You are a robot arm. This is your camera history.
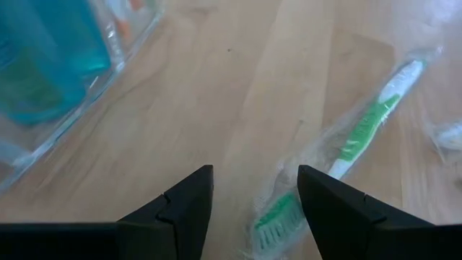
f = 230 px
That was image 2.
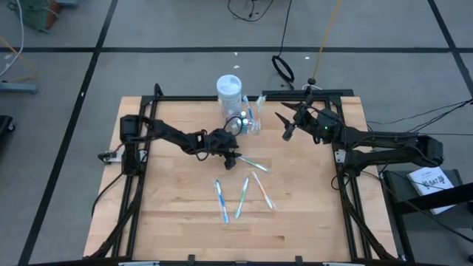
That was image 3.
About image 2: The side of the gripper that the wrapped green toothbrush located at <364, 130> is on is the right.
